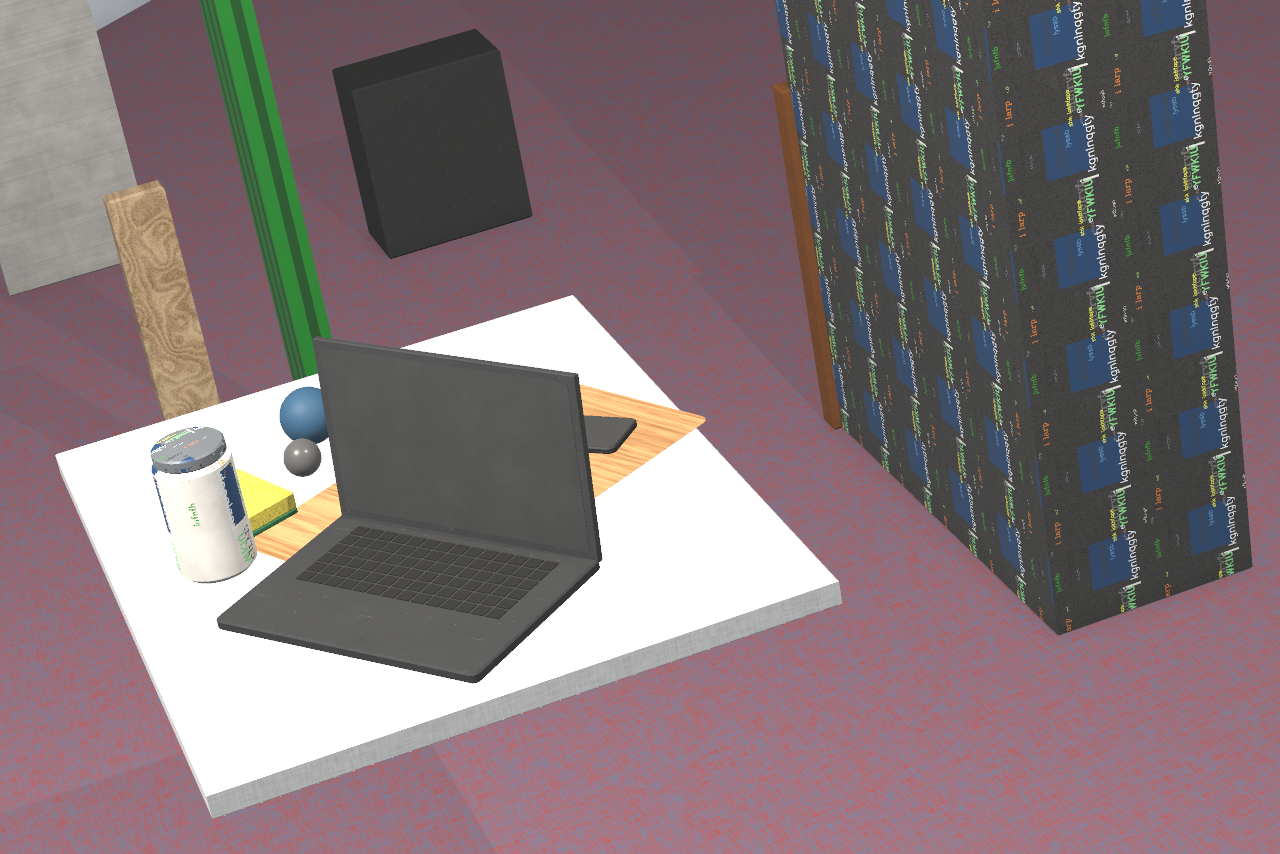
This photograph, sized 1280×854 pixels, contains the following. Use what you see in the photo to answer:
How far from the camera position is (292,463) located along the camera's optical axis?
3.337 metres

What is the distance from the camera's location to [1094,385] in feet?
13.579

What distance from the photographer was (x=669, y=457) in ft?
10.687

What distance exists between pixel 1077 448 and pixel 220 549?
4.812ft

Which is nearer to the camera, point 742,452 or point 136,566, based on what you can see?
point 136,566

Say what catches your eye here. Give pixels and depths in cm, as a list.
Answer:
- ball (302,457): 333.4 cm

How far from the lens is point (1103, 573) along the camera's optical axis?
427.2 cm

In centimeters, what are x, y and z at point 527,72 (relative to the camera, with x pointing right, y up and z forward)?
(-25.1, 79.2, 667.6)

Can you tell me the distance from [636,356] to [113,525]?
208.3 cm

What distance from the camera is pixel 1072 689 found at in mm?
4166

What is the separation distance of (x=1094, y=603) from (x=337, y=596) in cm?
154.4

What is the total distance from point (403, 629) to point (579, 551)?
0.202m

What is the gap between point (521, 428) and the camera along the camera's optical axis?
3046 mm

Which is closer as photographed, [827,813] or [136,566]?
[136,566]

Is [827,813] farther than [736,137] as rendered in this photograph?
No

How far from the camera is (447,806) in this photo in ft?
13.671

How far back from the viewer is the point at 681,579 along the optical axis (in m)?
3.023

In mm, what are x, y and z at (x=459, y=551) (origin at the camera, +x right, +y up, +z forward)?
(-189, -130, 3123)
